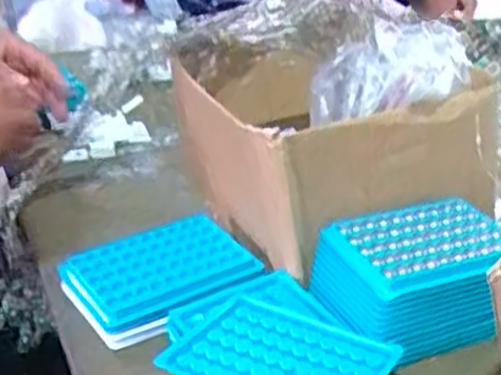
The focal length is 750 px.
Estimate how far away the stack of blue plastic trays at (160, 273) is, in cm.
57.6
